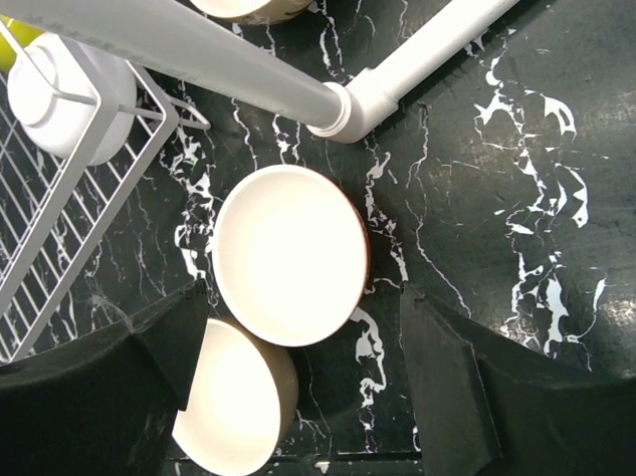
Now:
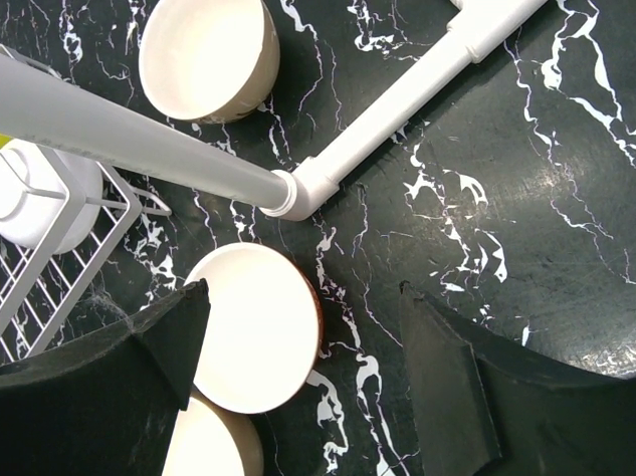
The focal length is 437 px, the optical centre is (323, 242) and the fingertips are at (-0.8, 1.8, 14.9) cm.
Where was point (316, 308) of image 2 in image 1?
[364, 241]
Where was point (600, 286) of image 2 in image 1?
out of view
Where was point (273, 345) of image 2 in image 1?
[315, 279]
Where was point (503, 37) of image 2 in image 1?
out of view
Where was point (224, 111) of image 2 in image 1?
[270, 10]
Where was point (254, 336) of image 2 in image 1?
[295, 267]
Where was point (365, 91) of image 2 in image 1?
out of view
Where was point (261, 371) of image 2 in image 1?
[301, 304]
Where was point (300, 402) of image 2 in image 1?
[339, 336]
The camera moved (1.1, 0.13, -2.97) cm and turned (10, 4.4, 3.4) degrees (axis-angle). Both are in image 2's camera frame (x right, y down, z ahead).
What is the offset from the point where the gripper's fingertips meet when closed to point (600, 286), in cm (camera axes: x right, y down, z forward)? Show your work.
Match in image 1: out of view, so can't triangulate
Depth ≈ 26.8 cm
Right of the camera ≈ 17.2 cm
Down from the camera ≈ 2.7 cm
From the fingertips = (right, down, depth) - fingertips = (17.2, 2.7, 26.8) - (-0.8, 1.8, 14.9) = (18.0, 0.9, 11.9) cm
Between the fingers? no
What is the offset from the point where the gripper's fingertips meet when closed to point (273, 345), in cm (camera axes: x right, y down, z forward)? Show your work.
Match in image 1: (315, 279)
Lens distortion: small, but the shift is too small to rely on once the turn is undone
Depth ≈ 32.4 cm
Right of the camera = (x - centre x) · depth / focal length = (273 - 323) · 32.4 / 437 = -3.7 cm
Down from the camera = (y - centre y) · depth / focal length = (345 - 242) · 32.4 / 437 = 7.6 cm
From the fingertips = (right, down, depth) - fingertips = (-3.7, 7.6, 32.4) - (-0.8, 1.8, 14.9) = (-2.9, 5.8, 17.5) cm
Between the fingers? no
